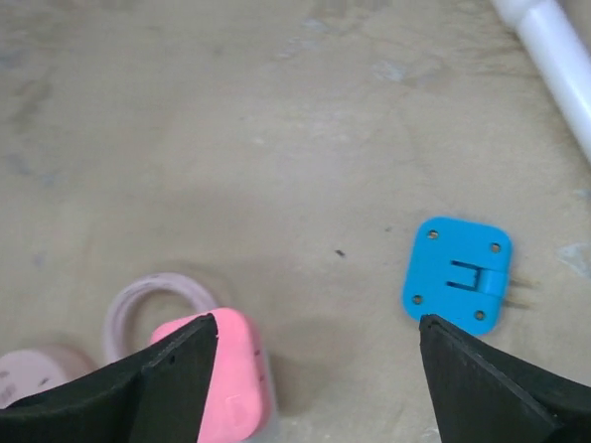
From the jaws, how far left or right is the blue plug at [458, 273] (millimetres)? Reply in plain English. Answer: The side-to-side move that centers the gripper on the blue plug at [458, 273] is 80 mm to the right.
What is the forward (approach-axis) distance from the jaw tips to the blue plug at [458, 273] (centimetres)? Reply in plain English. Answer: Along the tool axis, the blue plug at [458, 273] sits beyond the tool tip by 7.7 cm.
